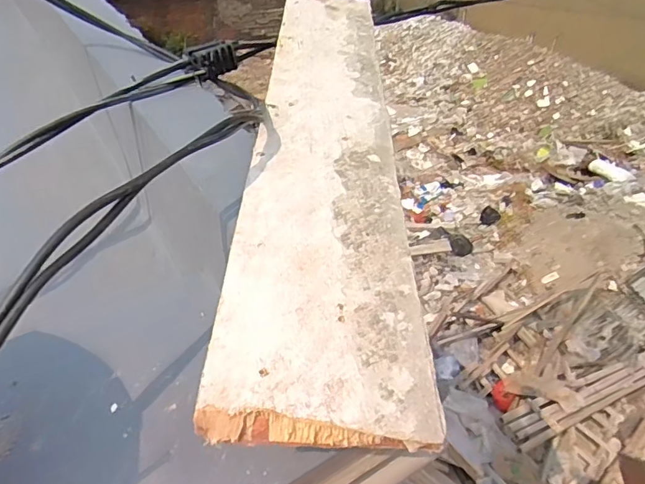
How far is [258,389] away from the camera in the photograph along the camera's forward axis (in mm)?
284

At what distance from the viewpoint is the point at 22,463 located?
334mm

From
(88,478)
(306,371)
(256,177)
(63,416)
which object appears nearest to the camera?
(306,371)

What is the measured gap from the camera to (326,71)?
61.2 centimetres

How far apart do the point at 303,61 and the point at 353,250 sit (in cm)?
33.8

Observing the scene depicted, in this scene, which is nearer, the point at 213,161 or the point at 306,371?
the point at 306,371

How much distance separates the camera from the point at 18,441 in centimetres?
34.6

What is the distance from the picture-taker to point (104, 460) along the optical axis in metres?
0.34

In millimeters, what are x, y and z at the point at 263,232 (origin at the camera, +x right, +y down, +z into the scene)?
(-45, -7, 384)

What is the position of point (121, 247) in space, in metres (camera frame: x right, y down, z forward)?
(-0.257, 0.007, 0.643)

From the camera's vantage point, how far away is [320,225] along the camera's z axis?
0.40 metres

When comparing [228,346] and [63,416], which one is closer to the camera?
[228,346]

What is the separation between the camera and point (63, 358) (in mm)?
402

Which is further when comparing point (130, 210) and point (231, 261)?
point (130, 210)

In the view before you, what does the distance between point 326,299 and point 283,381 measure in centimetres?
7.1

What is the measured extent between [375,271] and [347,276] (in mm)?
23

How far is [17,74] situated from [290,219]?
0.88m

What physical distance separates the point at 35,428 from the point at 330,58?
1.680 ft

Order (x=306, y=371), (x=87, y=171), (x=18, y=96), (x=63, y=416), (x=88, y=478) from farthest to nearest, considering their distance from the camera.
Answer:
(x=18, y=96) > (x=87, y=171) > (x=63, y=416) > (x=88, y=478) > (x=306, y=371)

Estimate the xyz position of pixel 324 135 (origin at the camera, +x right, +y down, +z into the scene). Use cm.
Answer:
(0.2, -10.7, 50.0)

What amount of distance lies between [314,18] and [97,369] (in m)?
0.57

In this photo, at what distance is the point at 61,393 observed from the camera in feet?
1.24

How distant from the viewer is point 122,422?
36.0 centimetres
